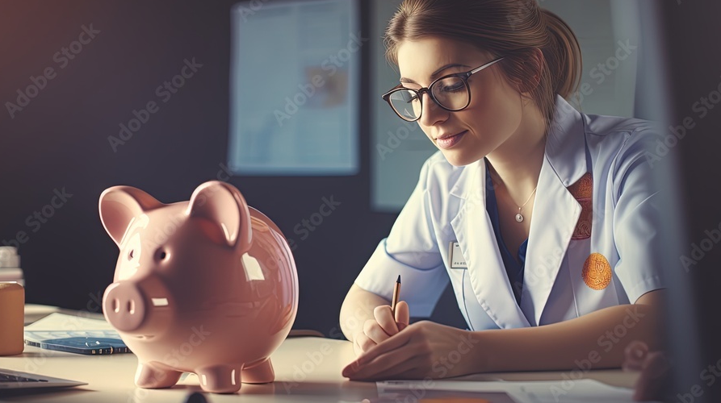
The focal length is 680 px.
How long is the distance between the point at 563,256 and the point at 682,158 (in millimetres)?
461

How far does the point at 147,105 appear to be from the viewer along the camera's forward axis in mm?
1562

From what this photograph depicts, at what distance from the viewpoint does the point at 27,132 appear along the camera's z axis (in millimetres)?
1781

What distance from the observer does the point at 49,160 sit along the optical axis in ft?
5.77

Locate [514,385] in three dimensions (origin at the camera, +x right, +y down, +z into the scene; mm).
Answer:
(169, 202, 739)

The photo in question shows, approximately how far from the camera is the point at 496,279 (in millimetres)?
1103

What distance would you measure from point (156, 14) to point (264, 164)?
446 millimetres

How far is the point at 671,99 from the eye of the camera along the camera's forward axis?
616 mm

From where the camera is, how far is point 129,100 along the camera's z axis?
161 cm

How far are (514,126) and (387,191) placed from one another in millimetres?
359

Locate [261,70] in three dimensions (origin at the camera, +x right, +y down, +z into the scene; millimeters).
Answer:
(-197, -263, 1354)

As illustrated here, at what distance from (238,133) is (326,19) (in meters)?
0.29

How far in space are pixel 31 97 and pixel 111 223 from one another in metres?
1.22

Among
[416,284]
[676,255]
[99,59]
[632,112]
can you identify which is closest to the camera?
[676,255]

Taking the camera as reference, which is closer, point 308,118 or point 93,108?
point 308,118

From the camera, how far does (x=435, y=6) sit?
0.98m

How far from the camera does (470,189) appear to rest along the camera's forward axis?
3.90 ft

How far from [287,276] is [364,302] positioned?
40cm

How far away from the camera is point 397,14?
106 centimetres

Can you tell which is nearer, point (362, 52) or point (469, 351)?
point (469, 351)

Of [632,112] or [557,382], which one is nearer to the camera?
[557,382]

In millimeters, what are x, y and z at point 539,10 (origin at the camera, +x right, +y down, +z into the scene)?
(282, -302, 1059)

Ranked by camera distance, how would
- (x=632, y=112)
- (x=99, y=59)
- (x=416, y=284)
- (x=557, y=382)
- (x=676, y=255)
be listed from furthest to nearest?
(x=99, y=59) > (x=416, y=284) > (x=632, y=112) > (x=557, y=382) > (x=676, y=255)
